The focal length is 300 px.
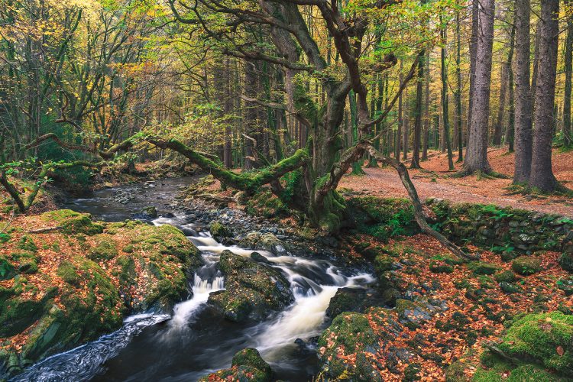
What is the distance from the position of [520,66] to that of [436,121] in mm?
30913

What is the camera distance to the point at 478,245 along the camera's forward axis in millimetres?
8414

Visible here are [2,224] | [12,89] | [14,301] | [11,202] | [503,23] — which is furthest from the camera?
[503,23]

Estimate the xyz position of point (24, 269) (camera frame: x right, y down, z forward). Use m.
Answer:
(-5.10, 1.53, 5.88)

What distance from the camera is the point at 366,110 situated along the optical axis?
8305 mm

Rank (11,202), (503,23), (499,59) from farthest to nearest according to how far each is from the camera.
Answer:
(499,59), (503,23), (11,202)

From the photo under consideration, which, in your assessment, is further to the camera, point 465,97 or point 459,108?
point 465,97

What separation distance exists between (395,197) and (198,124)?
7.32 meters

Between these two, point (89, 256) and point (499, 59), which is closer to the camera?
point (89, 256)

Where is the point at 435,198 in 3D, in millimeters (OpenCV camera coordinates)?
(5023, 244, 10148)

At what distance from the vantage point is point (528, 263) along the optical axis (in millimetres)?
6734

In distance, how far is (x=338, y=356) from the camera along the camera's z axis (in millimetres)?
4816

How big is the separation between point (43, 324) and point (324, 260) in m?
7.28

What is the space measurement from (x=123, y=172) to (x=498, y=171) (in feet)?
88.9

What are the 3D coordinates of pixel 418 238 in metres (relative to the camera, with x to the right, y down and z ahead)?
(4.30, 1.56, 9.84)

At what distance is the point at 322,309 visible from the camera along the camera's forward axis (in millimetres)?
7527

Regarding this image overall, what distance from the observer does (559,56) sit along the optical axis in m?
23.4

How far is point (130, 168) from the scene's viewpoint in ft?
84.2

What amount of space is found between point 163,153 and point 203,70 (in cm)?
710

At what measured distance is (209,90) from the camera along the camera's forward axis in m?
16.2

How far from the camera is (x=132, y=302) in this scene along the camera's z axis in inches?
265

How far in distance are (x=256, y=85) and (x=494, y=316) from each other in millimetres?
15268

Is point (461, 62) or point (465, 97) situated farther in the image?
point (465, 97)
